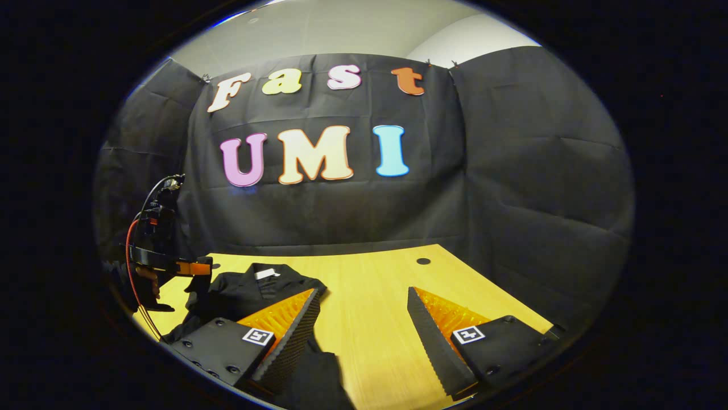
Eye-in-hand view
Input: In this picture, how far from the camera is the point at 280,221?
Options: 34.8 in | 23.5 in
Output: 34.8 in
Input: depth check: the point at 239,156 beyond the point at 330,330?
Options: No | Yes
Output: Yes
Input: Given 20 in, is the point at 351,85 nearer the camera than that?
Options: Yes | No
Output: No
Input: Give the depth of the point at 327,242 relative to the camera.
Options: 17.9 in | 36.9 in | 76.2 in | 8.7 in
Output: 36.9 in
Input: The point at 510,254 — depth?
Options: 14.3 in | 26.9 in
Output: 26.9 in
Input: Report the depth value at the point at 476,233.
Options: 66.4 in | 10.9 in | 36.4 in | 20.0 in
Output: 36.4 in
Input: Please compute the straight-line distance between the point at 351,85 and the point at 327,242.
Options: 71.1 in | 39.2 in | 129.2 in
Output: 39.2 in
